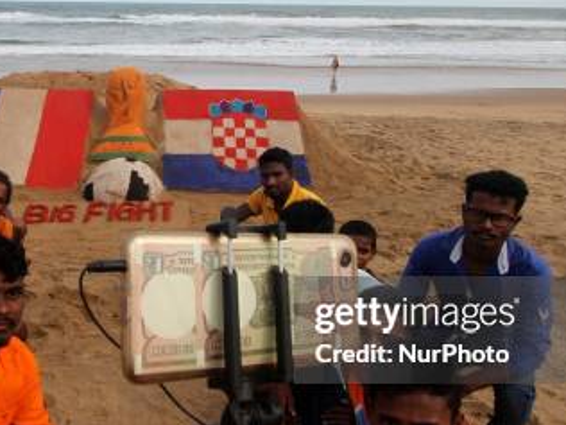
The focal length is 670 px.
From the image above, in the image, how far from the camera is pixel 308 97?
16513 mm

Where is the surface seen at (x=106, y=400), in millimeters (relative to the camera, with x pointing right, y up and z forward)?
(-951, -1015, 3504)

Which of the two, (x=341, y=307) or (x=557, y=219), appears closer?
(x=341, y=307)

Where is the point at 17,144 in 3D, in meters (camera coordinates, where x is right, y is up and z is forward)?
(-3.00, 0.77, 7.23)

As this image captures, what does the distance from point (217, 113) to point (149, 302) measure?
21.6ft

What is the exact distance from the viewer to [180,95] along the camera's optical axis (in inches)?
303

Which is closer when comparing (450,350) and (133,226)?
(450,350)

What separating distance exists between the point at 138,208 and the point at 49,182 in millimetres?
1288

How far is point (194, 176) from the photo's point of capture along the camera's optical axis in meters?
7.36

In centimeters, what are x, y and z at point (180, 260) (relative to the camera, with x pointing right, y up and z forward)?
(-19, -9, 123)

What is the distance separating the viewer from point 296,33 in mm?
37792

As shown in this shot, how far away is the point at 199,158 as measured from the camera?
7.43 meters

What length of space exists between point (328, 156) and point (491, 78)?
54.4ft

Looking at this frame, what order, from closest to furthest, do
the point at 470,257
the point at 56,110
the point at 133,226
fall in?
1. the point at 470,257
2. the point at 133,226
3. the point at 56,110

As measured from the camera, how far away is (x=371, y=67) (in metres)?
24.7

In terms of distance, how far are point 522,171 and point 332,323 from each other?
26.1 feet

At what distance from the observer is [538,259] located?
298cm

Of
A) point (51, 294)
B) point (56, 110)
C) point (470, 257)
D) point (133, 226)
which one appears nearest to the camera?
point (470, 257)

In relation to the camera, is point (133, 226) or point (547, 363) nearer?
point (547, 363)

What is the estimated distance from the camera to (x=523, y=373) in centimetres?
290

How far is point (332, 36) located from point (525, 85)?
55.8 feet

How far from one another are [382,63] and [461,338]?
79.4 feet

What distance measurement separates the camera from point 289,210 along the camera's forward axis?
3.73 m
